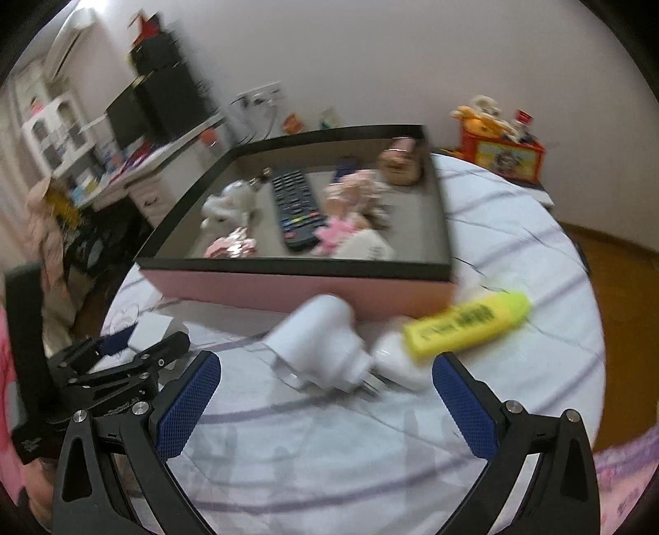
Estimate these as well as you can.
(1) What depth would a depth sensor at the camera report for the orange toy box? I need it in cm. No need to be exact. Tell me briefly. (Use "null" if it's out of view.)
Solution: About 65 cm from the camera.
